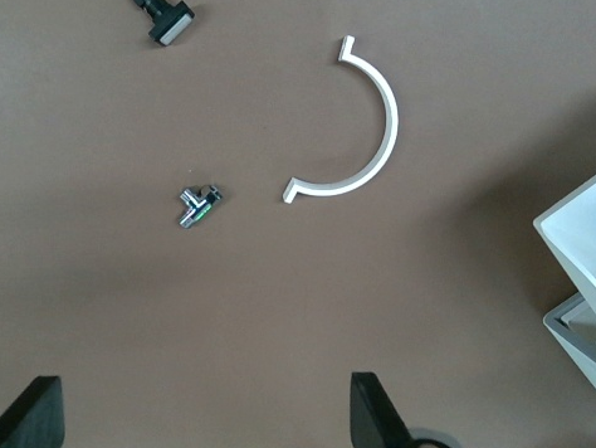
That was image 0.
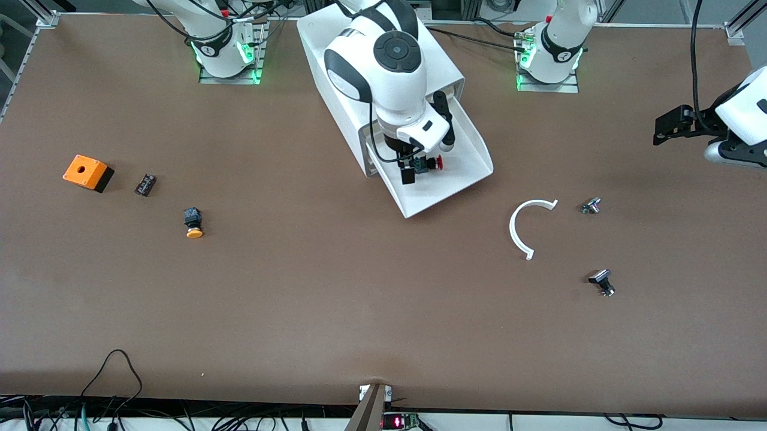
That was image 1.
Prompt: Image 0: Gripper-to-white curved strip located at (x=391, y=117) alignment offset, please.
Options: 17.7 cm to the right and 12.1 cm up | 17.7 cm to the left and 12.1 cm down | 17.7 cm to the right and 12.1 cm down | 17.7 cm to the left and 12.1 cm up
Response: 17.7 cm to the right and 12.1 cm up

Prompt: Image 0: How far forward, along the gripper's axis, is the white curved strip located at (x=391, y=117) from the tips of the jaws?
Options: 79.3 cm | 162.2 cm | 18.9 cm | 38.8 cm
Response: 38.8 cm

